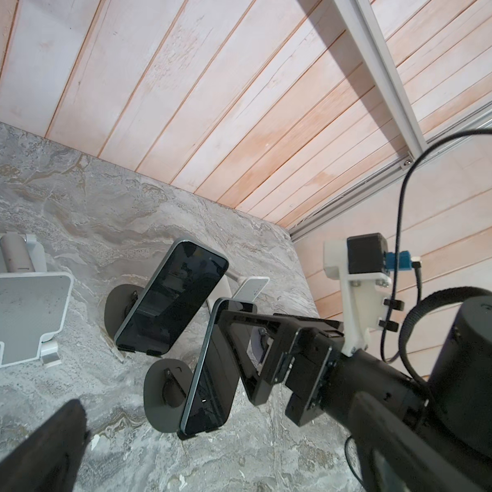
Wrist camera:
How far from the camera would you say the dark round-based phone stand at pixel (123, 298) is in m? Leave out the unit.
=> 0.37
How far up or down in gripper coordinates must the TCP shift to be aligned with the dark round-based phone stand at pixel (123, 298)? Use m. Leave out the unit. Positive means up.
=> -0.13
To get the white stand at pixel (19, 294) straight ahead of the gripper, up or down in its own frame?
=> down
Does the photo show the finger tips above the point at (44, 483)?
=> Yep
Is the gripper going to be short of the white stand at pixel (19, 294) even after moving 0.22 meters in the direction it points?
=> Nope
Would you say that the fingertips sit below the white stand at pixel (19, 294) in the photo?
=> Yep
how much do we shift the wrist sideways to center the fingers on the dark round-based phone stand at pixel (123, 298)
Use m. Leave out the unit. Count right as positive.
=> -0.12
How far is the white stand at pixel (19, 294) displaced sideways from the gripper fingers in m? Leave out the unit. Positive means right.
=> -0.17
